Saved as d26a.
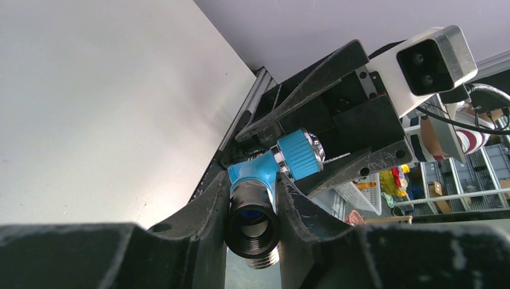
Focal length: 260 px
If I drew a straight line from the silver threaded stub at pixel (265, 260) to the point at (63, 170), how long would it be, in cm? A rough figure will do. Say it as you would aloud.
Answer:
Thirty-nine centimetres.
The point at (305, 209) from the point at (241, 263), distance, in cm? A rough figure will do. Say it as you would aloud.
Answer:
Fifty-three centimetres.
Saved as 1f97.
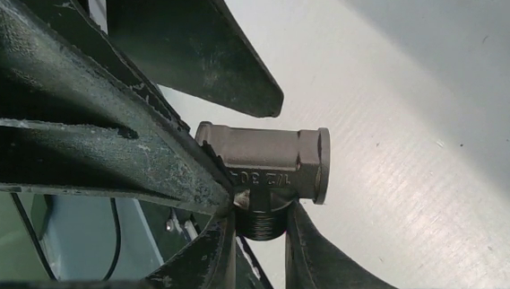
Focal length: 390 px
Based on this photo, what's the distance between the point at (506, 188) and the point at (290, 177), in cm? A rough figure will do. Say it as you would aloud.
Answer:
Eleven centimetres.
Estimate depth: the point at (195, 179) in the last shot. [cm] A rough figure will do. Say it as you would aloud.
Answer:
Twelve centimetres.
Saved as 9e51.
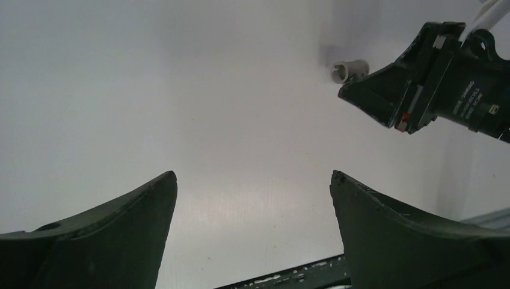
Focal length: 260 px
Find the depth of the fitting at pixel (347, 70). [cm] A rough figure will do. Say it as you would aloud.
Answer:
Thirty centimetres.
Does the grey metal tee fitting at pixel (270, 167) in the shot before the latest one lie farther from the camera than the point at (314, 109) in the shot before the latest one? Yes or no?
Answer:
No.
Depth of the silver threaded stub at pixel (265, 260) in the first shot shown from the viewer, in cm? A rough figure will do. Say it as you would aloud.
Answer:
Twelve centimetres.
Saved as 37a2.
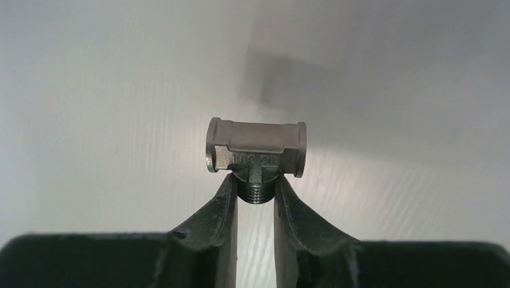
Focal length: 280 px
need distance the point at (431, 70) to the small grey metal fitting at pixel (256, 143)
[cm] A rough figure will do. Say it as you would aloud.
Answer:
Nine centimetres.
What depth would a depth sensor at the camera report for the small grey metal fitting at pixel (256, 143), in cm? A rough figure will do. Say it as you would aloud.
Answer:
Twelve centimetres.
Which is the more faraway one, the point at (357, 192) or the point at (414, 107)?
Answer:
The point at (357, 192).
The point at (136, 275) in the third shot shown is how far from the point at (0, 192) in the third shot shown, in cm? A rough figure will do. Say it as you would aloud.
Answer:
Twenty-two centimetres.
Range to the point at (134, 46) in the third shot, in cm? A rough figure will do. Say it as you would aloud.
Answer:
Twenty-five centimetres.
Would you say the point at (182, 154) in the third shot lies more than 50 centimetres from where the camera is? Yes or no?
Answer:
No.
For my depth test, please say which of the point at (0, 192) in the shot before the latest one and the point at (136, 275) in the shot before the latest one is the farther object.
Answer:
The point at (0, 192) in the shot before the latest one.
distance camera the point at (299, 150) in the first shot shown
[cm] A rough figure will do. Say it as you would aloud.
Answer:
Twenty centimetres.
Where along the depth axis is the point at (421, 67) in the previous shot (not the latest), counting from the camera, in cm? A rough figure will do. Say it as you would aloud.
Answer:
Twenty-three centimetres.
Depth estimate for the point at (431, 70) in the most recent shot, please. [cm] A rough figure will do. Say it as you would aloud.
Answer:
Thirteen centimetres.
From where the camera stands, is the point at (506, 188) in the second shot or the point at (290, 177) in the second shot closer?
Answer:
The point at (290, 177) in the second shot.
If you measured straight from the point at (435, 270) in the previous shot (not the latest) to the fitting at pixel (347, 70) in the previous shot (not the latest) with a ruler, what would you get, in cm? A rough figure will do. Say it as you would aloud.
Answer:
Twenty-seven centimetres.
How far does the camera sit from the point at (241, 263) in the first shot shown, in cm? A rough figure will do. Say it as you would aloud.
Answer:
Fifty-seven centimetres.
